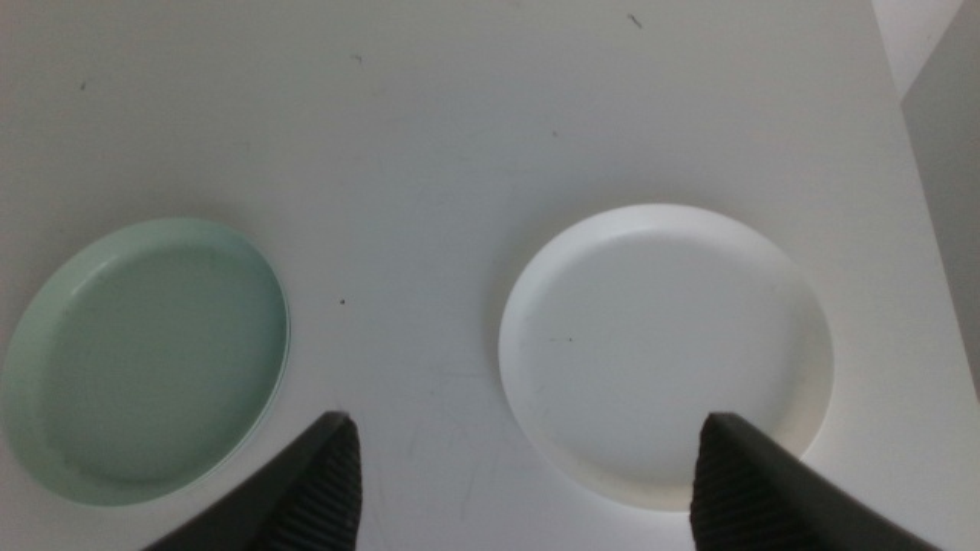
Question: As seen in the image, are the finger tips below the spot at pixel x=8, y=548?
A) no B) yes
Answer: A)

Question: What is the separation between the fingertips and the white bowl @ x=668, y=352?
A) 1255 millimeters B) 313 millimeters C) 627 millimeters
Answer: B)

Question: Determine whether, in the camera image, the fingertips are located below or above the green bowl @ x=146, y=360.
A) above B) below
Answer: B)

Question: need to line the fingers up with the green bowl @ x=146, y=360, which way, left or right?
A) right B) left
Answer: B)

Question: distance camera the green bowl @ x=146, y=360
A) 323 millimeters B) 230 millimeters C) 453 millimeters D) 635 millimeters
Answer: C)

